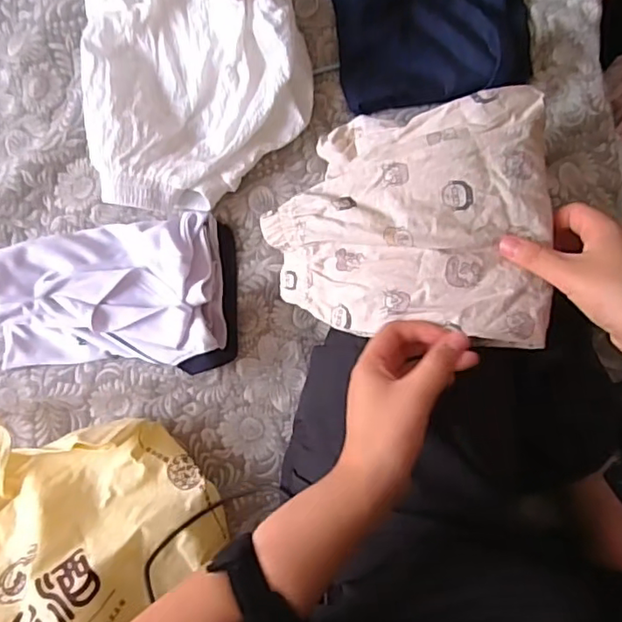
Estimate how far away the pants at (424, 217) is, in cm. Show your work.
Opposite edges: (261, 219), (552, 219)
True size ≈ 24.0 cm
Apparent size = 552 - 261 = 291 px
Focal length ≈ 570 px
Distance = focal length × true size / apparent size = 570 × 24.0 / 291 = 47.0 cm
